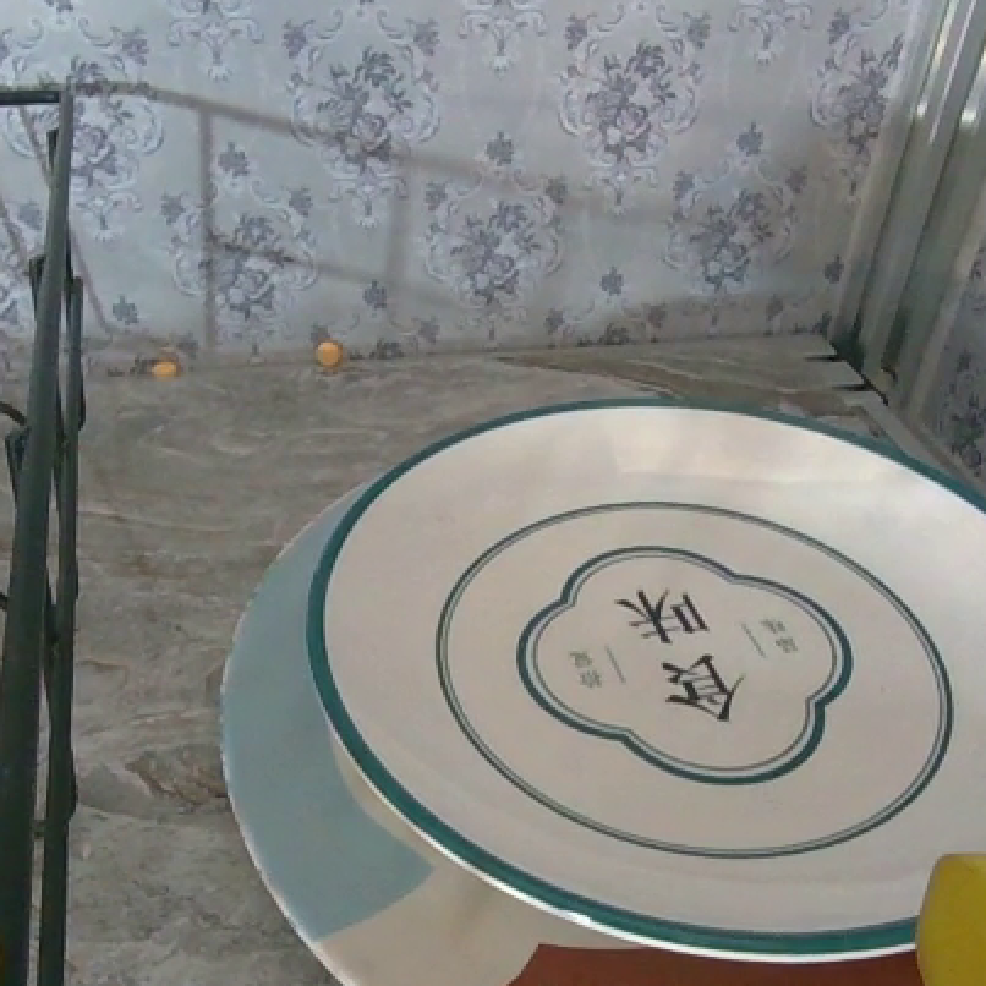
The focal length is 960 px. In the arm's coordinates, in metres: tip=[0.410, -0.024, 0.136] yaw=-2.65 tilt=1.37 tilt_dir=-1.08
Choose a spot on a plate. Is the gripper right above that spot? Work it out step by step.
Plate: at (693, 669)
Spot straight below the gripper: below the picture
Offset right in the picture ~ 0.064 m
Offset up in the picture ~ 0.129 m
Picture right, in the arm's axes = (cos(yaw), sin(yaw)) = (cos(-2.65), sin(-2.65)) = (-0.882, -0.472)
Picture up, in the arm's axes = (-sin(yaw), cos(yaw)) = (0.472, -0.882)
Move = offset right * picture right + offset up * picture up = 0.064 * (-0.882, -0.472) + 0.129 * (0.472, -0.882) = (0.004, -0.144) m
Target = tip + move = (0.410, -0.024) + (0.004, -0.144) = (0.414, -0.168) m
Distance to move = sqrt(0.004**2 + (-0.144)**2) = 0.144 m
Lined up (within 0.02 m)? 0.144 >= 0.02, so no
